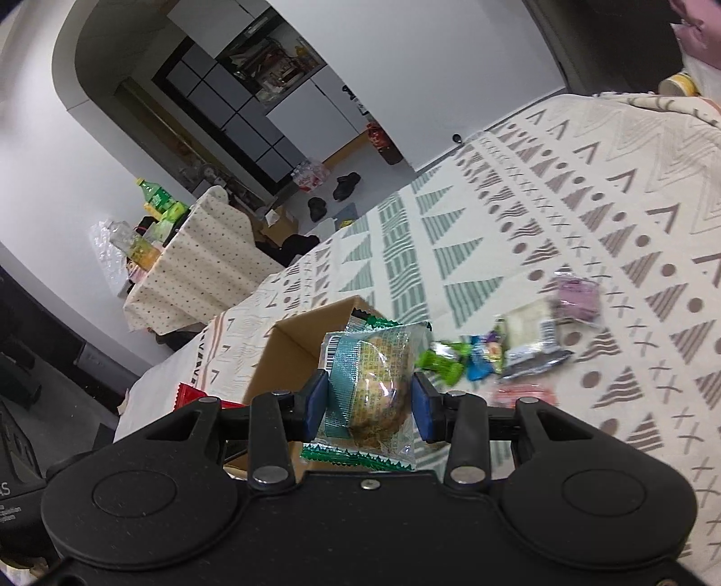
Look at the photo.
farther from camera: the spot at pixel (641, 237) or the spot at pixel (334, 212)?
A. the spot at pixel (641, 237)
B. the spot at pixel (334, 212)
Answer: B. the spot at pixel (334, 212)
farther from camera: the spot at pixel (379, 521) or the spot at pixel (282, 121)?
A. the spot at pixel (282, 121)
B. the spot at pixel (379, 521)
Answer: A. the spot at pixel (282, 121)
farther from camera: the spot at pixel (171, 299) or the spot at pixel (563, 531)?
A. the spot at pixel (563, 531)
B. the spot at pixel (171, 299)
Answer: B. the spot at pixel (171, 299)
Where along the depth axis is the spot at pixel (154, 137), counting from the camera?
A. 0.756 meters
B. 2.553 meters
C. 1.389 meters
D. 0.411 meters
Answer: B. 2.553 meters
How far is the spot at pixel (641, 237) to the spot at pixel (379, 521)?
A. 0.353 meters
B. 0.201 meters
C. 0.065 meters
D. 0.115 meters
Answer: A. 0.353 meters
